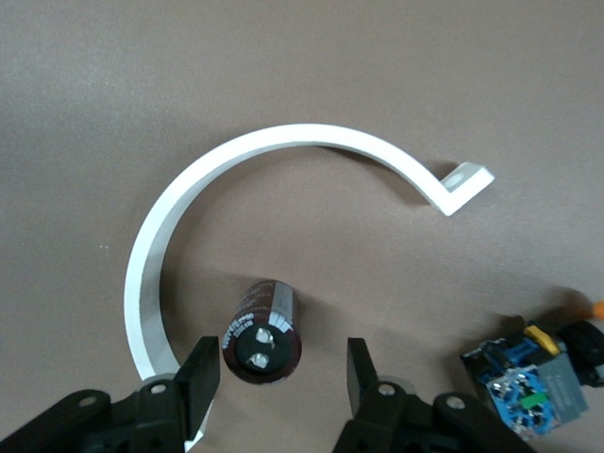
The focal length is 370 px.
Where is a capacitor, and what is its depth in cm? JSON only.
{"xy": [260, 342], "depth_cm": 13.4}
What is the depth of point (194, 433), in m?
0.126
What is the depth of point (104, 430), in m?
0.103
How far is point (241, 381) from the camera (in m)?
0.184
